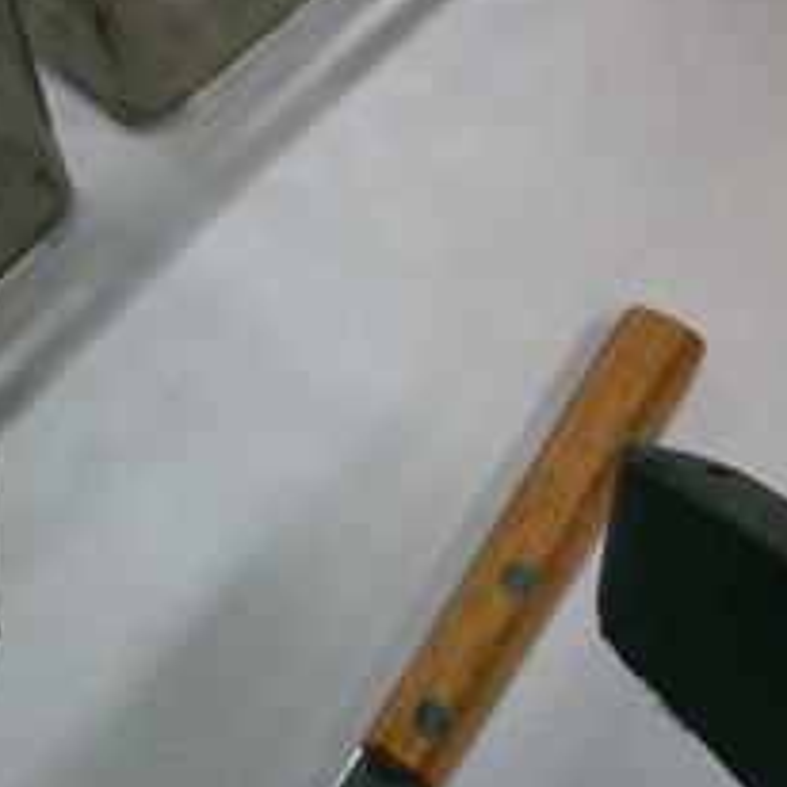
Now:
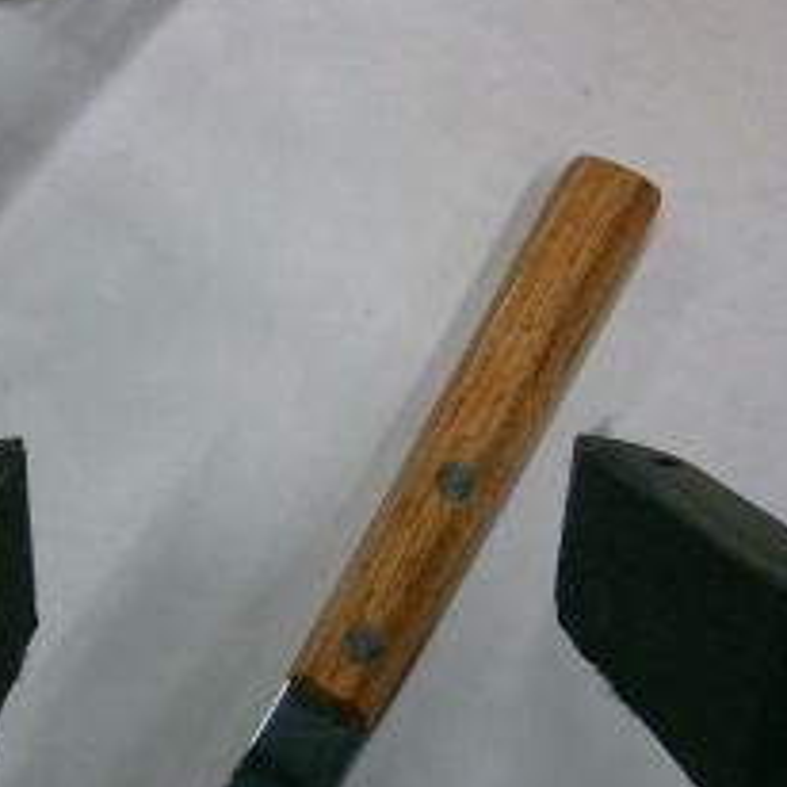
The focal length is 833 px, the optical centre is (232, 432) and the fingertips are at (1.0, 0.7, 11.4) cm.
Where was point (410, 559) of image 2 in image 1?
[477, 647]
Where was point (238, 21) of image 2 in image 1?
[339, 167]
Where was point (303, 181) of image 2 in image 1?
[390, 307]
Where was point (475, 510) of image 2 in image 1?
[536, 608]
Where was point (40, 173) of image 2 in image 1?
[159, 281]
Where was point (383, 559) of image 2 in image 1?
[453, 644]
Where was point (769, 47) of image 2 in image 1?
out of view
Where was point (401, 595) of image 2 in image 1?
[468, 678]
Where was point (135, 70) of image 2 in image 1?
[247, 200]
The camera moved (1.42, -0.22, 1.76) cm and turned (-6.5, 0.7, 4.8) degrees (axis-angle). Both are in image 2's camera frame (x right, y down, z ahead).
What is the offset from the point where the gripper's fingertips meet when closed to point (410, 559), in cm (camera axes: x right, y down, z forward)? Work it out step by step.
In image 1: (477, 647)
Lens distortion: small
With the camera's turn undone = (477, 647) rotated by (6.5, -0.7, -4.8) degrees = (474, 528)
Disparity in x = 474 - 410 = 64 px
Pixels from centre = 474 - 232 = 242 px
Depth = (focal length * move right - pixels from centre * move ahead) / disparity = (833 * 1.42 - 242 * 1.76) / 64 = (1182.86 - 425.92) / 64 = 756.94 / 64 = 11.8 cm
Right of the camera = (x - centre x) * depth / focal length = (410 - 232) * 11.8 / 833 = 2.5 cm
Down from the camera = (y - centre y) * depth / focal length = (559 - 432) * 11.8 / 833 = 1.8 cm
From the fingertips = (right, down, depth) - fingertips = (2.5, 1.8, 11.8) - (1.0, 0.7, 11.4) = (1.5, 1.1, 0.4) cm
Between the fingers? maybe
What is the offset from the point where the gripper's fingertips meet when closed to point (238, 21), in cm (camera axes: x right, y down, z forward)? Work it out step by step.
In image 1: (339, 167)
Lens distortion: small
With the camera's turn undone = (339, 167) rotated by (6.5, -0.7, -4.8) degrees = (306, 51)
Disparity in x = 306 - 238 = 68 px
Pixels from centre = 306 - 232 = 74 px
Depth = (focal length * move right - pixels from centre * move ahead) / disparity = (833 * 1.42 - 74 * 1.76) / 68 = (1182.86 - 130.24) / 68 = 1052.62 / 68 = 15.5 cm
Right of the camera = (x - centre x) * depth / focal length = (238 - 232) * 15.5 / 833 = 0.1 cm
Down from the camera = (y - centre y) * depth / focal length = (21 - 432) * 15.5 / 833 = -7.6 cm
From the fingertips = (right, down, depth) - fingertips = (0.1, -7.6, 15.5) - (1.0, 0.7, 11.4) = (-0.9, -8.3, 4.1) cm
Between the fingers? no
